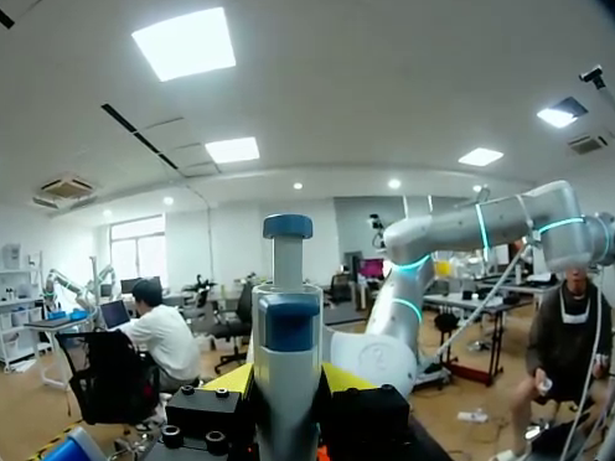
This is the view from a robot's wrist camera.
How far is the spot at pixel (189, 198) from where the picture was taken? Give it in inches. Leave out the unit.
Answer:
175.5
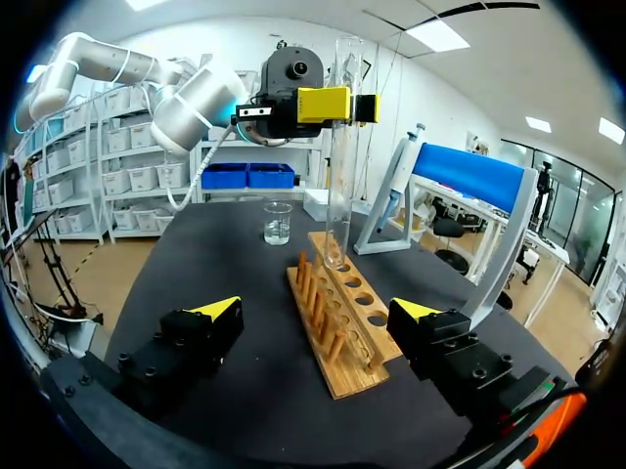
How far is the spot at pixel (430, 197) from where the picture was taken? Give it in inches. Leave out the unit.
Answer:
118.0
